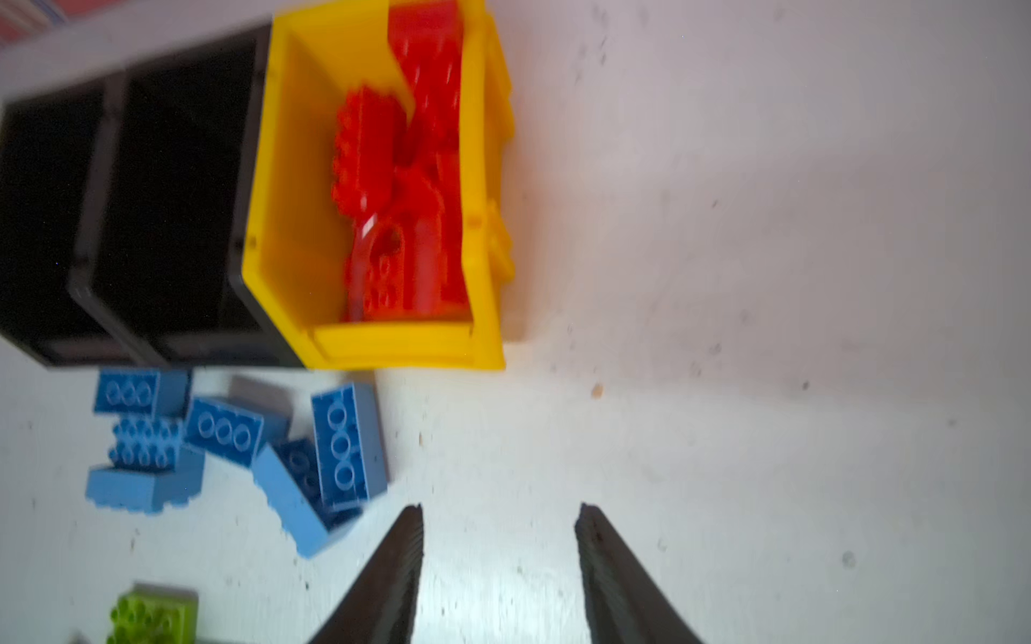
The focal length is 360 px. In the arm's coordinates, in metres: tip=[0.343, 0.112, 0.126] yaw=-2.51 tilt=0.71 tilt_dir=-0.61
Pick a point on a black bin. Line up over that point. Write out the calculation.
Black bin: at (155, 280)
Spot straight below the gripper: (547, 457)
Offset right in the picture ≈ -0.243 m
Offset up in the picture ≈ 0.103 m
Picture right, in the arm's axes = (cos(yaw), sin(yaw)) = (cos(-2.51), sin(-2.51)) = (-0.807, -0.590)
Picture up, in the arm's axes = (-sin(yaw), cos(yaw)) = (0.590, -0.807)
Move = offset right · picture right + offset up · picture up = -0.243 · (-0.807, -0.590) + 0.103 · (0.590, -0.807) = (0.257, 0.060) m
Goal = tip + move = (0.343, 0.112) + (0.257, 0.060) = (0.600, 0.172) m
Distance to move = √(0.257² + 0.060²) = 0.264 m
Lined up before moving (within 0.02 m)? 0.264 ≥ 0.02, so no
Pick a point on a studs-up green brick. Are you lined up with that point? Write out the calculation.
Studs-up green brick: at (152, 618)
Spot straight below the gripper: (547, 457)
Offset right in the picture ≈ -0.265 m
Offset up in the picture ≈ -0.103 m
Picture right, in the arm's axes = (cos(yaw), sin(yaw)) = (cos(-2.51), sin(-2.51)) = (-0.807, -0.590)
Picture up, in the arm's axes = (-sin(yaw), cos(yaw)) = (0.590, -0.807)
Move = offset right · picture right + offset up · picture up = -0.265 · (-0.807, -0.590) + (-0.103) · (0.590, -0.807) = (0.153, 0.239) m
Goal = tip + move = (0.343, 0.112) + (0.153, 0.239) = (0.496, 0.351) m
Distance to move = √(0.153² + 0.239²) = 0.284 m
Lined up (within 0.02 m)? 0.284 ≥ 0.02, so no
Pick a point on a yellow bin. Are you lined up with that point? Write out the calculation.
Yellow bin: at (331, 55)
Spot straight below the gripper: (547, 457)
Offset right in the picture ≈ -0.108 m
Offset up in the picture ≈ 0.213 m
Picture right, in the arm's axes = (cos(yaw), sin(yaw)) = (cos(-2.51), sin(-2.51)) = (-0.807, -0.590)
Picture up, in the arm's axes = (-sin(yaw), cos(yaw)) = (0.590, -0.807)
Move = offset right · picture right + offset up · picture up = -0.108 · (-0.807, -0.590) + 0.213 · (0.590, -0.807) = (0.213, -0.108) m
Goal = tip + move = (0.343, 0.112) + (0.213, -0.108) = (0.556, 0.004) m
Distance to move = √(0.213² + (-0.108)²) = 0.239 m
Lined up (within 0.02 m)? 0.239 ≥ 0.02, so no
